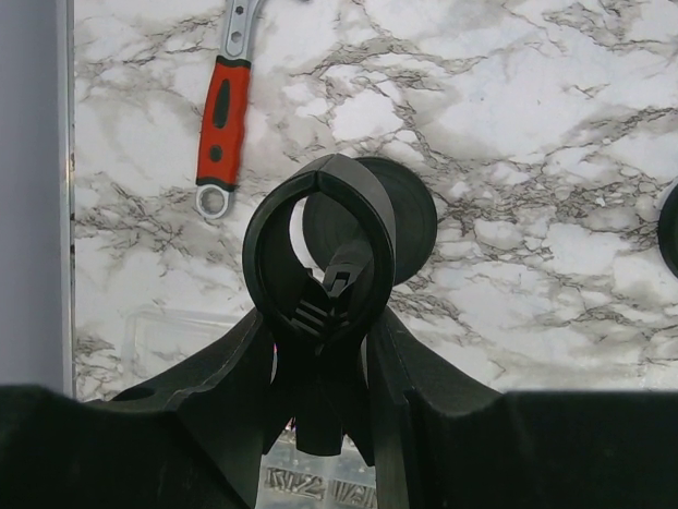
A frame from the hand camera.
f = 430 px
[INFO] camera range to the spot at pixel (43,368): 43.1 cm
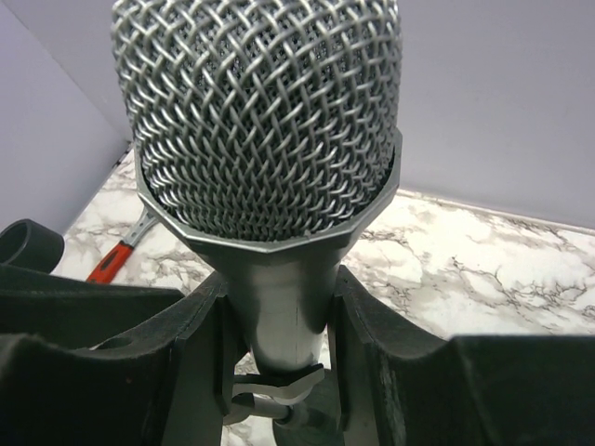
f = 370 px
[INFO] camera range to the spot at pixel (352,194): 7.1 cm
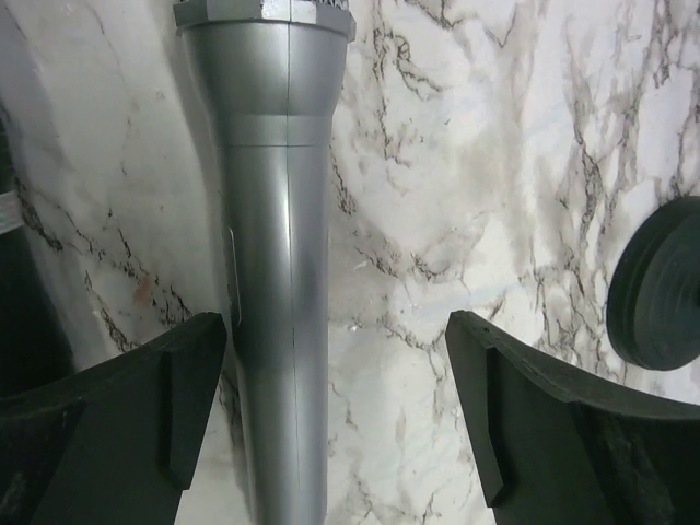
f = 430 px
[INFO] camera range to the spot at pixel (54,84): 12.5 cm
